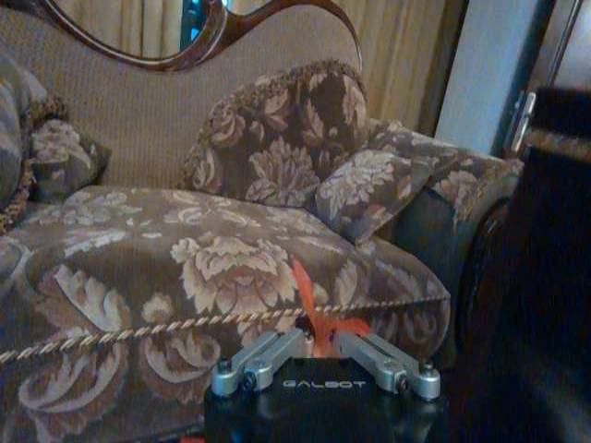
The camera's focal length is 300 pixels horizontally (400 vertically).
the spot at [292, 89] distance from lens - 1.23 m
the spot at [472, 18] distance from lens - 2.08 m
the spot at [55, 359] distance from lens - 0.44 m
